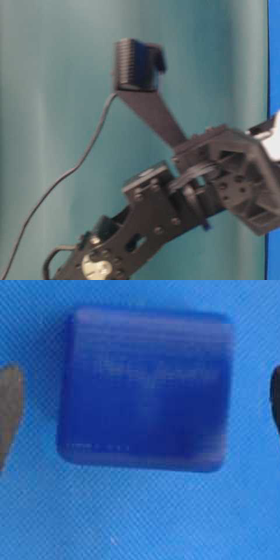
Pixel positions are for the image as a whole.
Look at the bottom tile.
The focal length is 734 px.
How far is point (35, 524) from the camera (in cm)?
21.4
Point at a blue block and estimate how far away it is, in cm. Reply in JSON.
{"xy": [145, 386], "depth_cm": 17.5}
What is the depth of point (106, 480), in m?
0.215
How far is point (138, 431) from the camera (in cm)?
17.5
